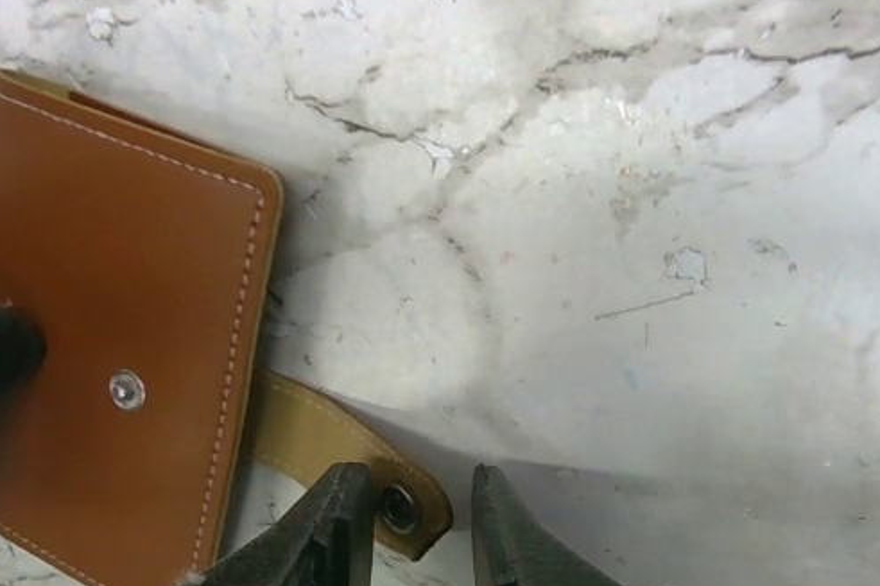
<question>What is the Euclidean distance from the gripper fingertips to the brown card holder near x=128, y=217? No need to be exact.</question>
<answer>78 millimetres</answer>
